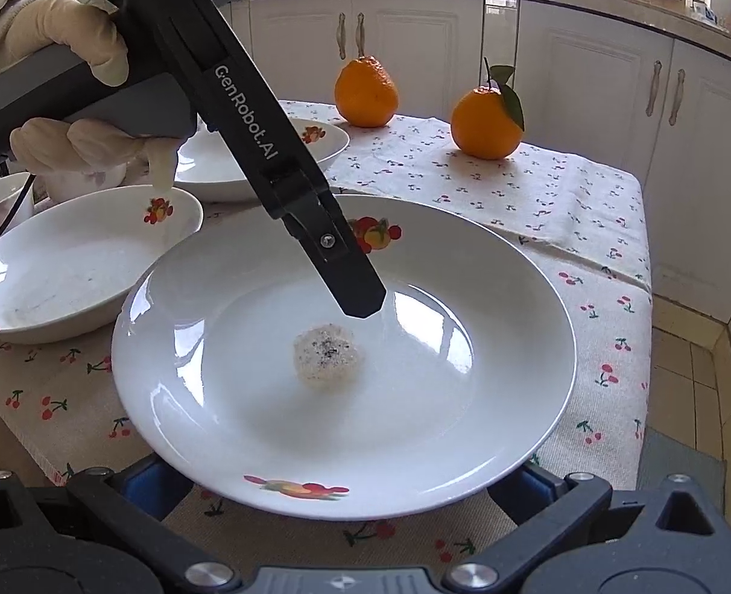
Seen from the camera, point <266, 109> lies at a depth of 122 millimeters.
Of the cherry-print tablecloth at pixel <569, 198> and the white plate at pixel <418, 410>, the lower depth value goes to the white plate.
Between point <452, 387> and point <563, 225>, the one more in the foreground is point <452, 387>.
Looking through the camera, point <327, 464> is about 141 millimeters away.
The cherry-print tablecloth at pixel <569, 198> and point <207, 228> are 337 millimeters apart.
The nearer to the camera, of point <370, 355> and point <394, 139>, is point <370, 355>.
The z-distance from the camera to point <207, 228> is 200 millimeters.
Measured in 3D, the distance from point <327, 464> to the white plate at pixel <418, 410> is 40 millimeters.
